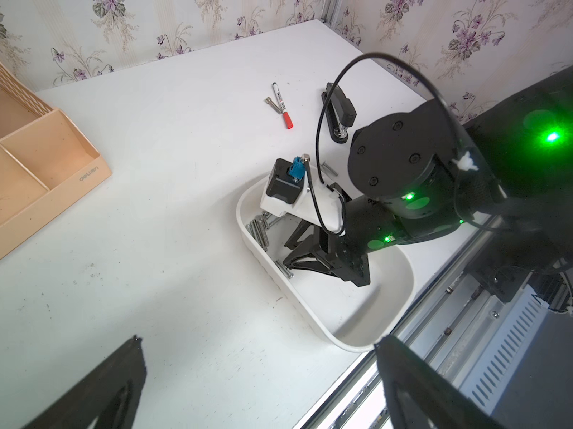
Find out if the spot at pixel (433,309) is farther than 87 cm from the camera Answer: No.
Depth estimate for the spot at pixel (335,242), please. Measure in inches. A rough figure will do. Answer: 10 in.
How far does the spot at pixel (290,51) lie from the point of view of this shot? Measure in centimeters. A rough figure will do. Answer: 67 cm.
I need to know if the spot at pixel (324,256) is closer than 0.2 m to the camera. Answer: No.
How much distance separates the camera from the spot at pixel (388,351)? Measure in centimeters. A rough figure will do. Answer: 9 cm.
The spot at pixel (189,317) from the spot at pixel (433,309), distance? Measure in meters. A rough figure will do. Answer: 0.36 m.
